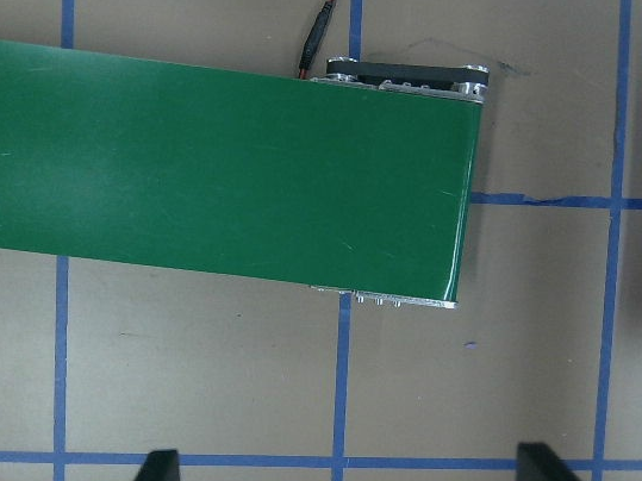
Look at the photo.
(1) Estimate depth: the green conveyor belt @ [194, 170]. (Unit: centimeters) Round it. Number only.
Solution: 41
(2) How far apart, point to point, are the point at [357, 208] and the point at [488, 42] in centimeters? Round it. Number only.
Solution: 20
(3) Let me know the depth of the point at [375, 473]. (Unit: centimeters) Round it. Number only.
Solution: 50
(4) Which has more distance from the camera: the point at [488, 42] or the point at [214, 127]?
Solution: point at [488, 42]
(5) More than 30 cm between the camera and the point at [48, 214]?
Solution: yes
